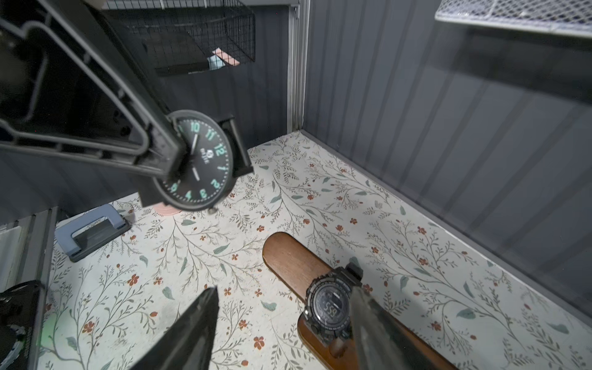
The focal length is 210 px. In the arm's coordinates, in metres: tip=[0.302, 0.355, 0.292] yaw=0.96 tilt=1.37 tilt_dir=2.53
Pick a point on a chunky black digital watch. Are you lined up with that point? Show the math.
Chunky black digital watch: at (327, 309)
Going straight down, the gripper lands: below the picture
Offset right in the picture ~ 0.042 m
Offset up in the picture ~ 0.045 m
Picture right, in the arm's axes = (cos(yaw), sin(yaw)) = (cos(0.96), sin(0.96)) = (0.574, 0.819)
Picture up, in the arm's axes = (-sin(yaw), cos(yaw)) = (-0.819, 0.574)
Move = offset right * picture right + offset up * picture up = 0.042 * (0.574, 0.819) + 0.045 * (-0.819, 0.574) = (-0.013, 0.060) m
Target = tip + move = (0.302, 0.355) + (-0.013, 0.060) = (0.289, 0.415) m
Length of the move = sqrt((-0.013)**2 + 0.060**2) = 0.061 m
Lined up (within 0.02 m)? 0.061 >= 0.02, so no
